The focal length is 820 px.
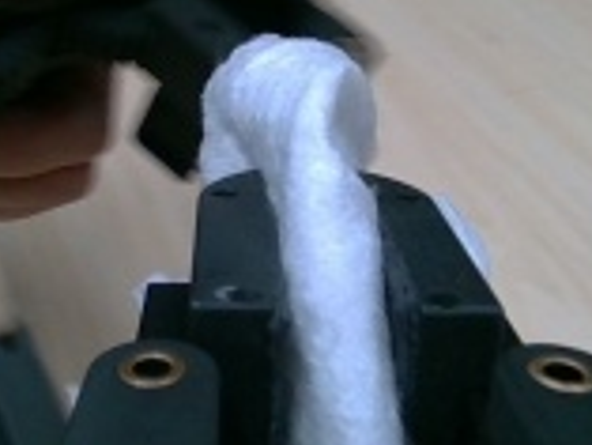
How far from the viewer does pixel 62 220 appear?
30.6cm

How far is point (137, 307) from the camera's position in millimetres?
278

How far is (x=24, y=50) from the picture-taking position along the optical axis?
0.149 m

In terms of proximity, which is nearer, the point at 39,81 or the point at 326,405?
the point at 326,405

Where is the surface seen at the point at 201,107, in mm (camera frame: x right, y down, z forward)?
(-19, -23, 160)

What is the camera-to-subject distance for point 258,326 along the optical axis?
0.241 feet

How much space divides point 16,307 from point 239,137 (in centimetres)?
18.0

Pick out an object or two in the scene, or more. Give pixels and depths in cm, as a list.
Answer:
- white wipe (314, 292): 8.5 cm

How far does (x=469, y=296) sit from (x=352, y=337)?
13 mm

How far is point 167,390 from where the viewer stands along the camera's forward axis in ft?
0.215

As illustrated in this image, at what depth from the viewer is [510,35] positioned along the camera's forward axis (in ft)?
1.403

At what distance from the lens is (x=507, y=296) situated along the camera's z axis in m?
0.295

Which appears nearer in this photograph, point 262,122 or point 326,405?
point 326,405

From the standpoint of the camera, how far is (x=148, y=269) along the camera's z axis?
292 mm

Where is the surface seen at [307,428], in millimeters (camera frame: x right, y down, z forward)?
(1, 20, 80)

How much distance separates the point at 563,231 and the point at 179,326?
26.3 cm

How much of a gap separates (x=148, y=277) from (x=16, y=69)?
0.487ft

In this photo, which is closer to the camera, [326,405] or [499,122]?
[326,405]
